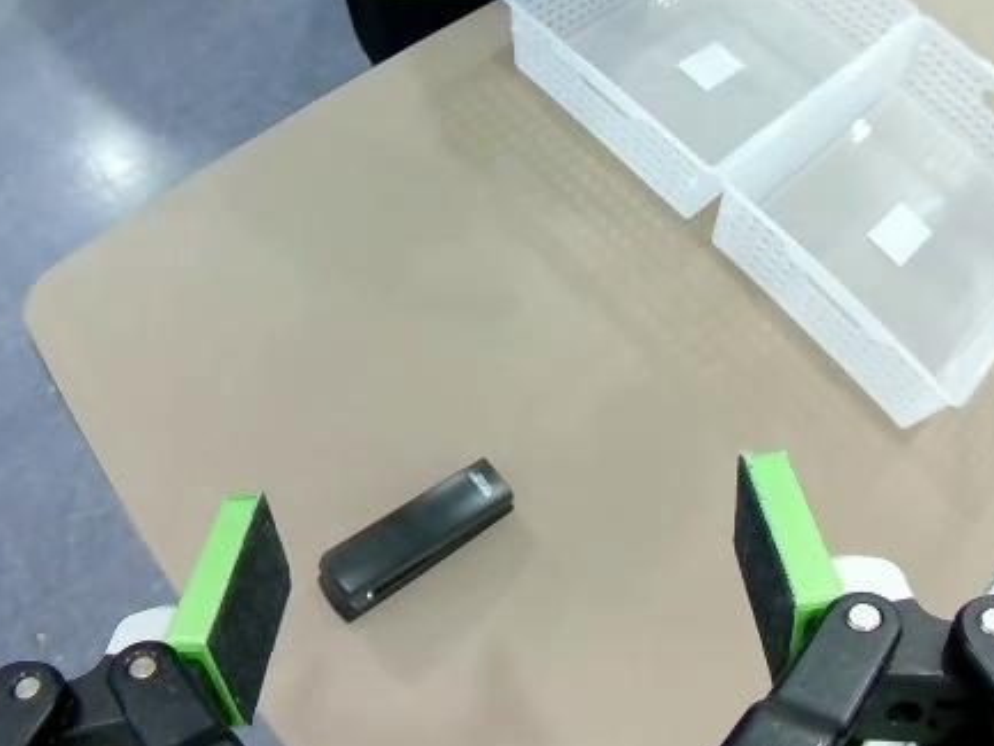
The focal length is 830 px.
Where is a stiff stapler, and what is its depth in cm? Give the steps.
Location: (416, 540)
Endpoints: (324, 595), (504, 480)
Size in the image = sqrt((504 - 324)**2 + (595 - 480)**2) = 214 px
Real size ~ 11.8 cm
Depth = focal length * real size / size in the image = 830 * 11.8 / 214 = 45.8 cm
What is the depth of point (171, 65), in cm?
192.0
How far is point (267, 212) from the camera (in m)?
0.594
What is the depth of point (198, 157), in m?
1.771
